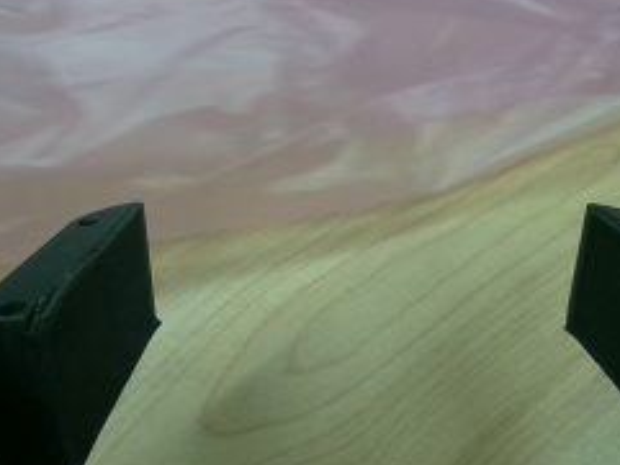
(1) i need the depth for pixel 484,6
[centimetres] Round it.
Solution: Approximately 18cm
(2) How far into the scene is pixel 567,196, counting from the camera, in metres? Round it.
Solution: Approximately 0.14m
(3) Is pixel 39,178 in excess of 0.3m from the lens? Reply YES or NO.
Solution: NO
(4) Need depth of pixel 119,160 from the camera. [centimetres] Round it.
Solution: Approximately 15cm
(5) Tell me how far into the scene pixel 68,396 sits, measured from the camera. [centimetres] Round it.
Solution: Approximately 7cm
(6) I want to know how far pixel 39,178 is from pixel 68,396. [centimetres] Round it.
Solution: Approximately 9cm
